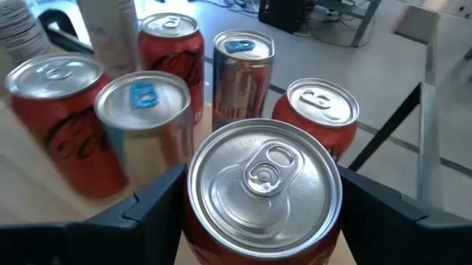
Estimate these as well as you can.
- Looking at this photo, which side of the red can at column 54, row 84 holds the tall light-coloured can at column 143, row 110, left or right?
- right
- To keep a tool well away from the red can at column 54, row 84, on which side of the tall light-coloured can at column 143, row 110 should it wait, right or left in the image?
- right
